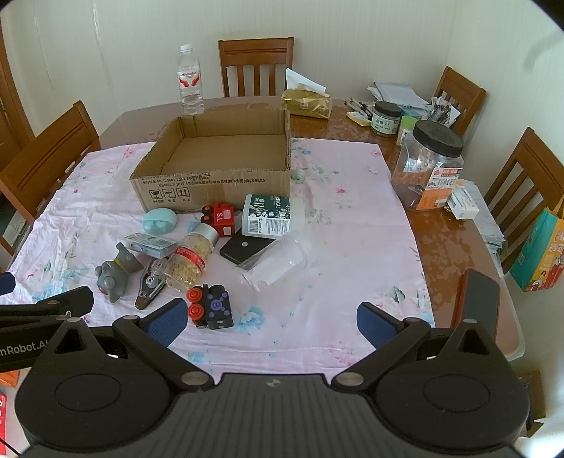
Q: What's the distance to pixel (299, 103) from the camera position (cm)? Use a full sentence.
A: The range from the camera to pixel (299, 103) is 62.5 centimeters.
Q: For pixel (142, 353) and pixel (303, 289), whose distance to the camera is larger? Use a full sentence.
A: Of pixel (142, 353) and pixel (303, 289), the more remote from the camera is pixel (303, 289).
Q: i need the depth for pixel (296, 54)
(in cm) Use a full sentence.
A: Seen from the camera, pixel (296, 54) lies at a depth of 114.7 centimeters.
